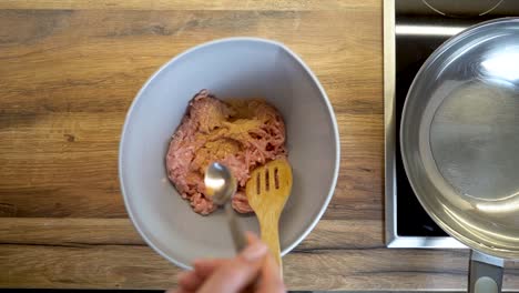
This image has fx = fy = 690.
**Question:** Give the depth of the wooden spatula at 270,200 relative to the camera. Round it.
**Answer:** 78 centimeters.

**Question:** What's the camera's distance to pixel 205,14? Round it.
**Answer:** 87 centimeters.

**Question:** Tell me the distance from the camera to the pink ground meat at 223,144. Round it.
**Answer:** 82 centimeters.

